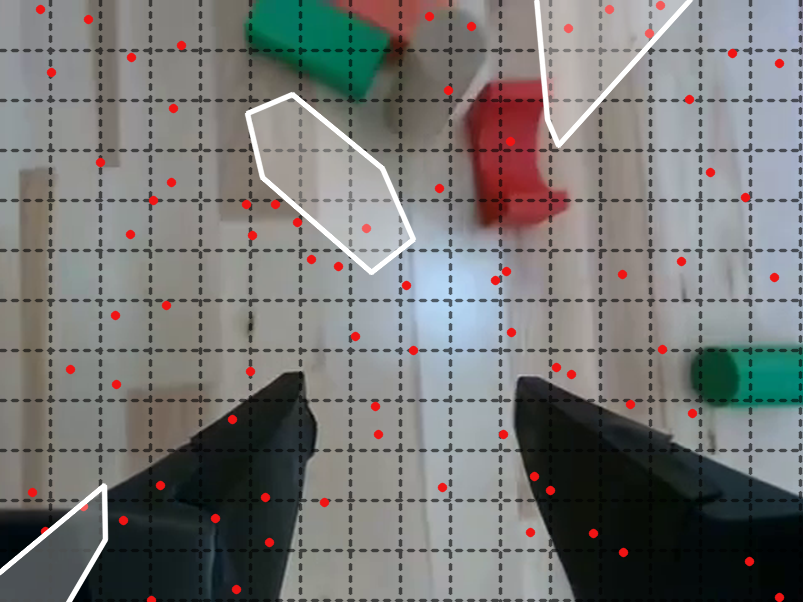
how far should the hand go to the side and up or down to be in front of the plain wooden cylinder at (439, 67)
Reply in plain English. To point right at the plain wooden cylinder at (439, 67), I need to shift 2 centimeters to the right and 7 centimeters up.
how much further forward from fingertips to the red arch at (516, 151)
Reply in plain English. For the fingertips to be even with the red arch at (516, 151), the arm must advance 17 centimeters.
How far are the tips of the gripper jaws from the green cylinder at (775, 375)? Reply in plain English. The distance from the fingertips to the green cylinder at (775, 375) is 22 centimeters.
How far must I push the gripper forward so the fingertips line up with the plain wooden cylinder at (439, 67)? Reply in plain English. Along where the gripper points, the separation between its tips and the plain wooden cylinder at (439, 67) is 13 centimeters.
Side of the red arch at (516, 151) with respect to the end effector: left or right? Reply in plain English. Aligning the TCP with the red arch at (516, 151) requires a shift to the right.
